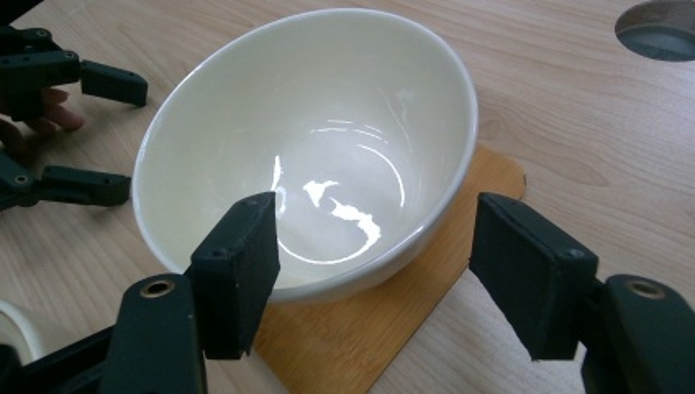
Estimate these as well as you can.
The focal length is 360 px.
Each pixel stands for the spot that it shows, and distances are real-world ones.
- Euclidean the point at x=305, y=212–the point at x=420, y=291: 6.5 cm.
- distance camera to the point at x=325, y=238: 16.6 cm.
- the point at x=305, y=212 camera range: 17.3 cm.
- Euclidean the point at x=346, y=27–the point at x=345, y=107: 3.7 cm.
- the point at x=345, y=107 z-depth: 17.8 cm.
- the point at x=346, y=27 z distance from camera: 15.6 cm.
